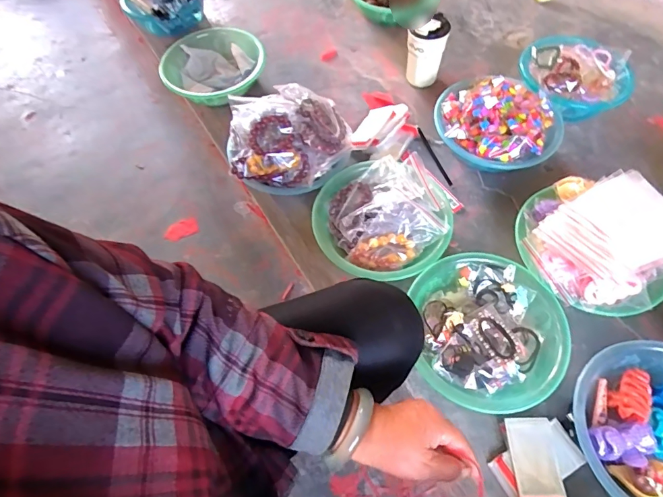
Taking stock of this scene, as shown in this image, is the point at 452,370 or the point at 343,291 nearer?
the point at 343,291

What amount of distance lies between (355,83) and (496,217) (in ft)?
1.526

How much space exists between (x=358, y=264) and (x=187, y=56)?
72.3cm

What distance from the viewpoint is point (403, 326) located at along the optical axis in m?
0.451

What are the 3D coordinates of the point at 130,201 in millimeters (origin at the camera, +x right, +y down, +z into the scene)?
(-557, -130, 1128)

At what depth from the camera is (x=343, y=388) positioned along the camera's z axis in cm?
36.6

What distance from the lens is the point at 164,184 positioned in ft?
3.649

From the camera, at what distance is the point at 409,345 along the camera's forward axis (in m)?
0.451

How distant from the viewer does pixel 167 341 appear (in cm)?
31.7

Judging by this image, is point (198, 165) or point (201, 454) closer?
point (201, 454)

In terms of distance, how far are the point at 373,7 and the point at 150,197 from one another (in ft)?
2.504

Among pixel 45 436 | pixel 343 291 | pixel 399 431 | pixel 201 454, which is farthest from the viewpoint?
pixel 343 291

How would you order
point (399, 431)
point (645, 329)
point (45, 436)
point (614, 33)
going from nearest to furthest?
point (45, 436)
point (399, 431)
point (645, 329)
point (614, 33)

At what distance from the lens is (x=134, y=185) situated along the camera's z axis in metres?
1.131

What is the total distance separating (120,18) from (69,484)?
1673 mm

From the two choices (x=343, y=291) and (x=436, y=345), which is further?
(x=436, y=345)

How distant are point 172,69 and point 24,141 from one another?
638 millimetres

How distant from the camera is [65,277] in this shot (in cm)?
23.0

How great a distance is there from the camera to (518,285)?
0.646 meters

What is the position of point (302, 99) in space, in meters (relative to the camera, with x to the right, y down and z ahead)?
(-0.053, -0.277, 0.757)

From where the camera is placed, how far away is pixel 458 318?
0.628m

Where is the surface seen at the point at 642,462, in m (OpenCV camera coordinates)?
(0.417, 0.288, 0.546)

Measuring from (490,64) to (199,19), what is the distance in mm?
794
